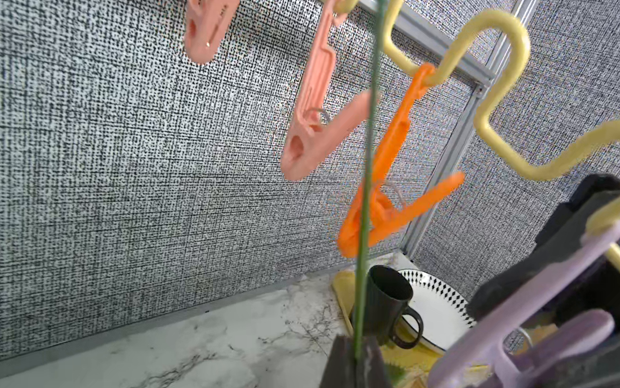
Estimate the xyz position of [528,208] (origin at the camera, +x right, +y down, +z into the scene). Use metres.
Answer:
(0.490, 0.031, 0.636)

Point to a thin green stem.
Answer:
(368, 160)

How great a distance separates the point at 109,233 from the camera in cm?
39.1

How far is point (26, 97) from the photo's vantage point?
0.967 feet

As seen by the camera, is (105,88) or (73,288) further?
(73,288)

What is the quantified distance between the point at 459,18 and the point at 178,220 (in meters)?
0.581

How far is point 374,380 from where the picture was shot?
7.5cm

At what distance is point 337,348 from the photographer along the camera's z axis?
0.289 feet

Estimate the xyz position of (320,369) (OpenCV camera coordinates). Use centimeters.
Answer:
(2.0, 23.1, 45.5)

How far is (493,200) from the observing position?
0.691 m

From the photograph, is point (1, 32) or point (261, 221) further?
point (261, 221)

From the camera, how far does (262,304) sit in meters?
0.518

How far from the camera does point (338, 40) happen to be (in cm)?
43.0

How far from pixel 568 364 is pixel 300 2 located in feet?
1.334

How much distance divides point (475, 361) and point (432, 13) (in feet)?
1.833

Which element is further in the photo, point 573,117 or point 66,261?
point 573,117

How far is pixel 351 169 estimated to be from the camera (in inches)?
23.26

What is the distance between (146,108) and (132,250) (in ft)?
0.558

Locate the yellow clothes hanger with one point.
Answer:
(520, 46)
